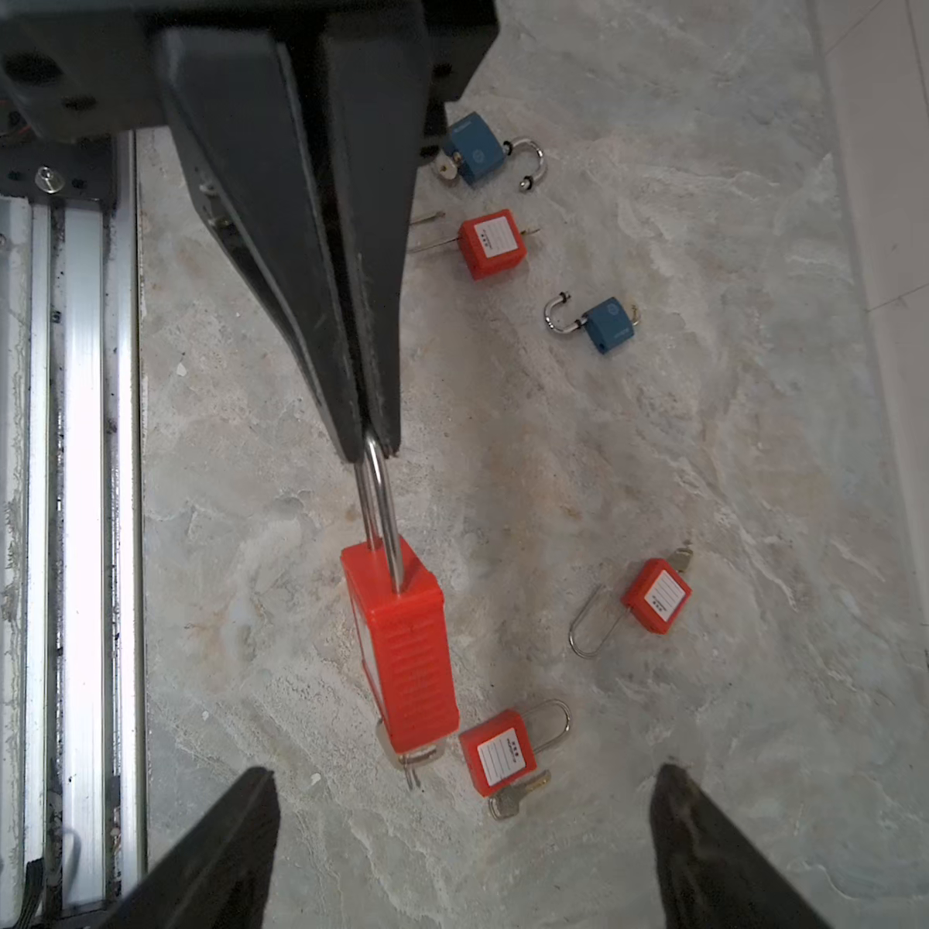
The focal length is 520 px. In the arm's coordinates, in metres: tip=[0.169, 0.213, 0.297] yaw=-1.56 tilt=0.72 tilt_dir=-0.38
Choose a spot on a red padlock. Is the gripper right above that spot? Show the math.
Red padlock: at (401, 644)
Spot straight below the gripper: (386, 738)
Offset right in the picture ≈ 0.001 m
Offset up in the picture ≈ 0.024 m
Picture right, in the arm's axes = (cos(yaw), sin(yaw)) = (cos(-1.56), sin(-1.56)) = (0.011, -1.000)
Picture up, in the arm's axes = (-sin(yaw), cos(yaw)) = (1.000, 0.011)
Move = offset right × picture right + offset up × picture up = 0.001 × (0.011, -1.000) + 0.024 × (1.000, 0.011) = (0.024, -0.001) m
Target = tip + move = (0.169, 0.213) + (0.024, -0.001) = (0.193, 0.212) m
Distance to move = √(0.024² + (-0.001)²) = 0.024 m
Lined up (within 0.02 m)? 0.024 ≥ 0.02, so no
